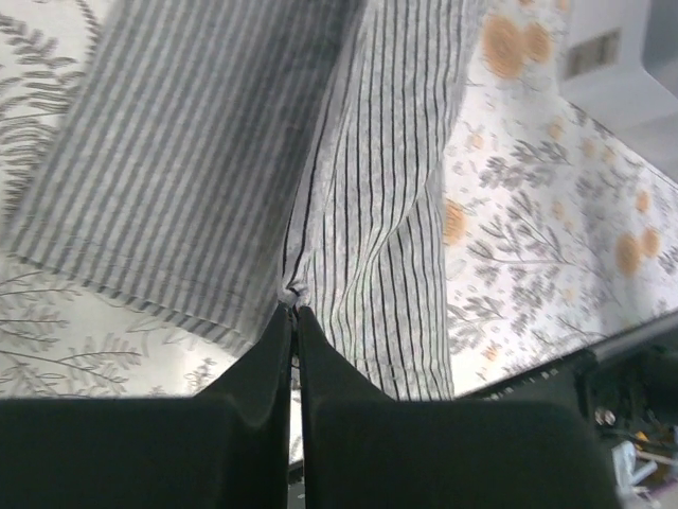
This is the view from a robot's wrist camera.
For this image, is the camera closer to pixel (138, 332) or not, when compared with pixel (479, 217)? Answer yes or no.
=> Yes.
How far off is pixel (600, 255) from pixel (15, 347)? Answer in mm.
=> 420 millimetres.
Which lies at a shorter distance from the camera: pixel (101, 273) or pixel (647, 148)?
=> Pixel (101, 273).
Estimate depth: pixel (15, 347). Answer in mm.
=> 173 millimetres.
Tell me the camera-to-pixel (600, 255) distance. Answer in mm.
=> 400 millimetres.
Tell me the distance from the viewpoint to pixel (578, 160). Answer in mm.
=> 388 millimetres.
